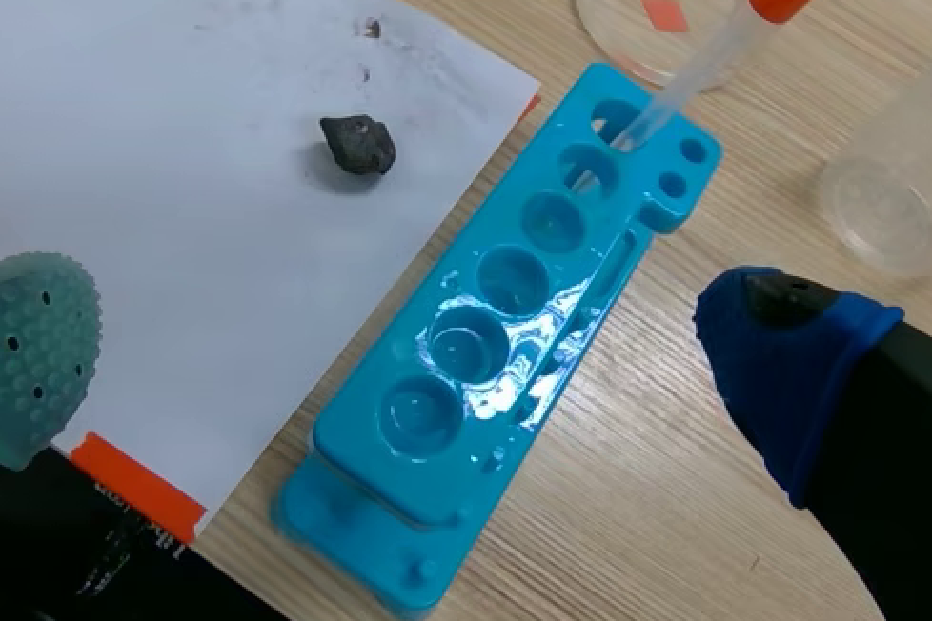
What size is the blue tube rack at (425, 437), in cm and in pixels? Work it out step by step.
Physical span ≈ 16.7 cm
Edges: (341, 566), (648, 93)
Span in pixels = √((648 - 341)² + (566 - 93)²) = 564 px
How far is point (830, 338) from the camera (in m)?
0.086
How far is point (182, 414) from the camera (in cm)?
22.9
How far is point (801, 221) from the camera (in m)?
0.323
